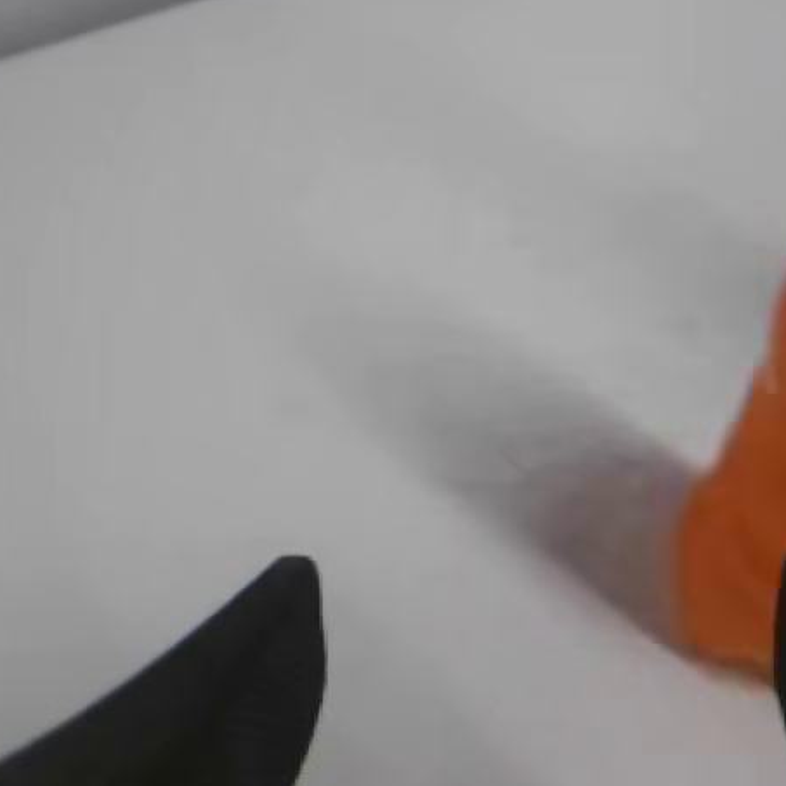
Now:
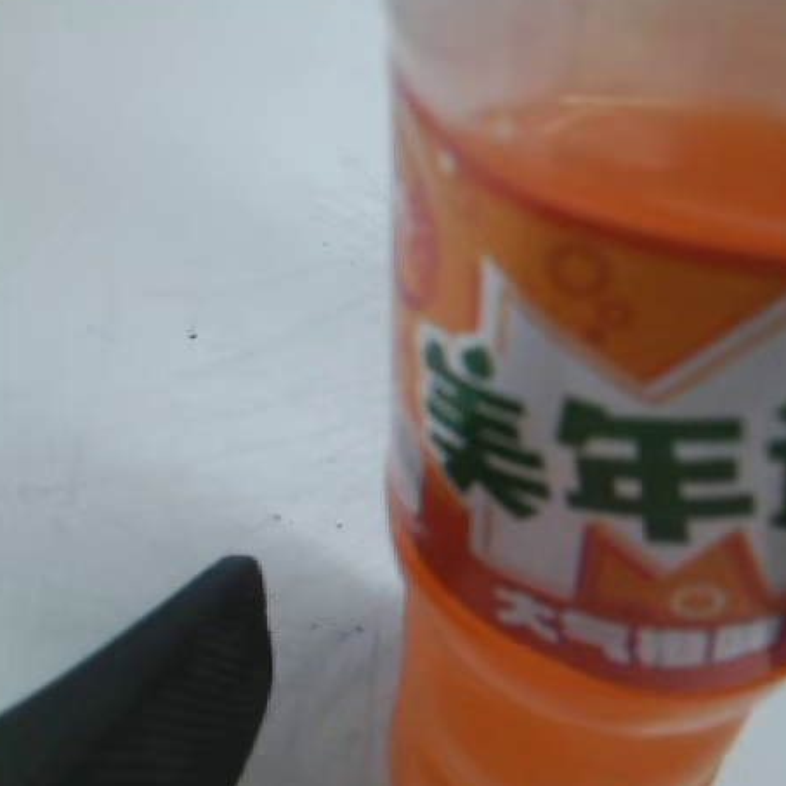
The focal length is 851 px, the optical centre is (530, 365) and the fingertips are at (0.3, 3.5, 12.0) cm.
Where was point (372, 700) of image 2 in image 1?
[647, 512]
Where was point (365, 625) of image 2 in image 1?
[642, 464]
